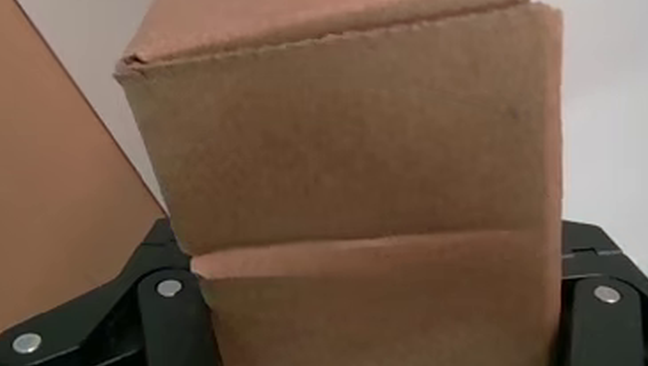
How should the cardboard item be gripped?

Gently, to avoid crushing it

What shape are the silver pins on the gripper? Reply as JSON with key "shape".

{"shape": "round"}

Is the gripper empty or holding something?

Holding something

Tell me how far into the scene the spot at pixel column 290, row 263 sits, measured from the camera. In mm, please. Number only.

116

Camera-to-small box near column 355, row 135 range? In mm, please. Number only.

104

